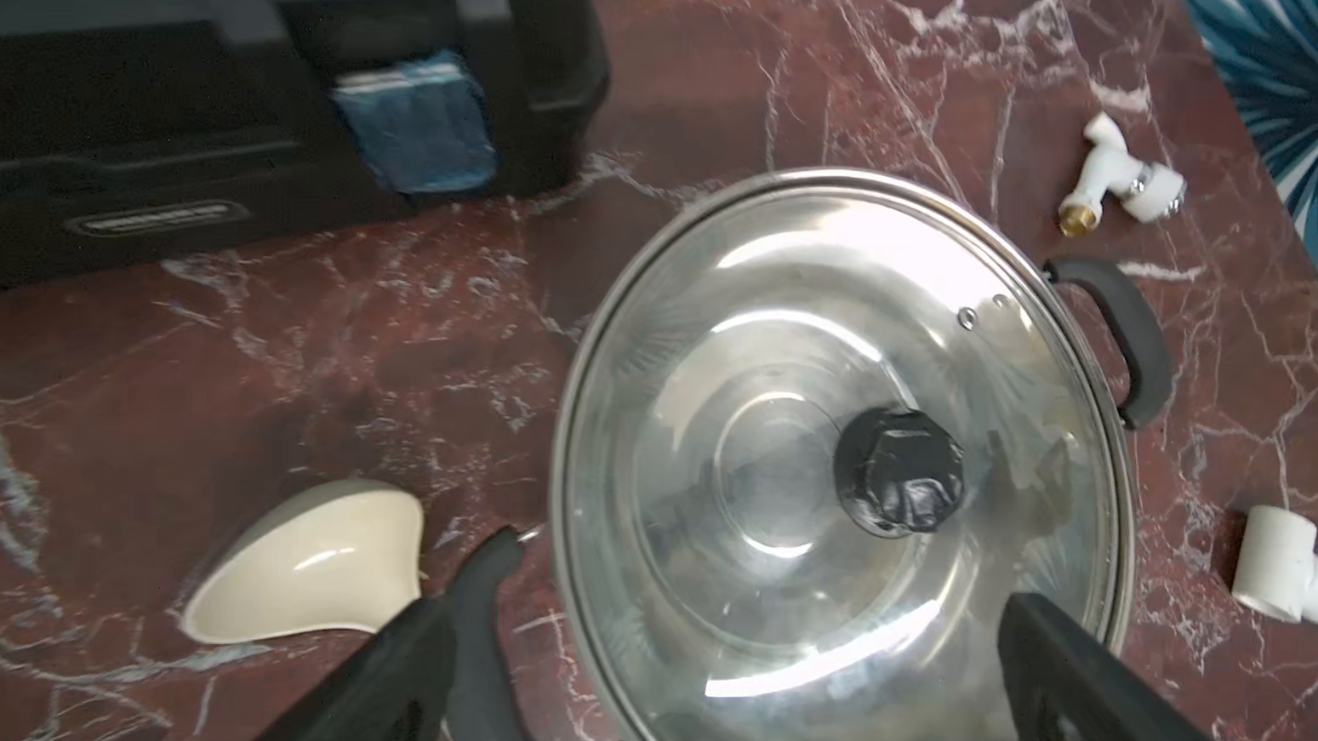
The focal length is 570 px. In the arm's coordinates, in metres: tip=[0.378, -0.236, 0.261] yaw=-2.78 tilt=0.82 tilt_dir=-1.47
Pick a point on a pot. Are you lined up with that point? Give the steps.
Pot: at (866, 454)
Spot straight below the gripper: (612, 530)
Gap right in the image ≈ 0.076 m
Gap up in the image ≈ 0.031 m
Image right, in the arm's axes = (cos(yaw), sin(yaw)) = (cos(-2.78), sin(-2.78)) = (-0.935, -0.354)
Image up, in the arm's axes = (-sin(yaw), cos(yaw)) = (0.354, -0.935)
Move = gap right × image right + gap up × image up = 0.076 × (-0.935, -0.354) + 0.031 × (0.354, -0.935) = (-0.060, -0.056) m
Goal = tip + move = (0.378, -0.236) + (-0.060, -0.056) = (0.318, -0.292) m
Distance to move = √((-0.060)² + (-0.056)²) = 0.082 m
Lined up (within 0.02 m)? 0.082 ≥ 0.02, so no
